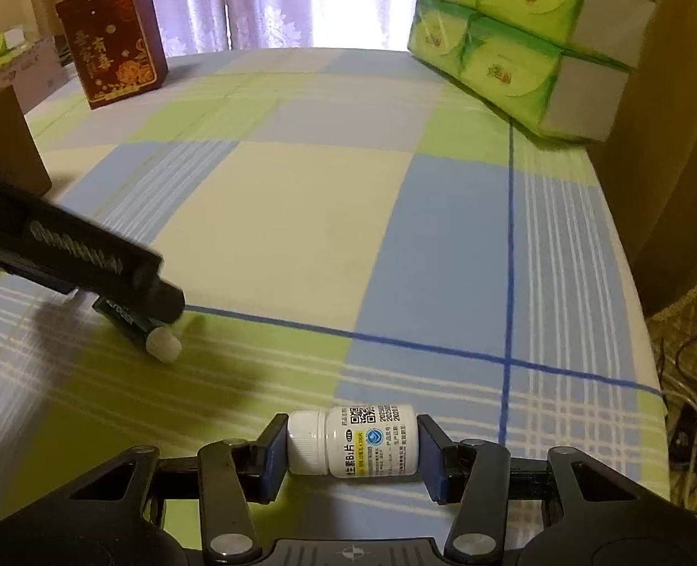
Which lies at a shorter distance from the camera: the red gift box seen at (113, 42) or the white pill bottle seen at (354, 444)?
the white pill bottle
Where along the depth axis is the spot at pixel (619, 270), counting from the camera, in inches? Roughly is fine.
around 8 inches
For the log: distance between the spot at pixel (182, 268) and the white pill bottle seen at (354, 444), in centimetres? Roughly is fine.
around 15 centimetres
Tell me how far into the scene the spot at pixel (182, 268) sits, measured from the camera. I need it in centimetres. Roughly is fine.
around 22 centimetres
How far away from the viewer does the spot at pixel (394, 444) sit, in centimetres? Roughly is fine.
around 11 centimetres
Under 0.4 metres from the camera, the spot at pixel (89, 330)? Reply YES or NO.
YES
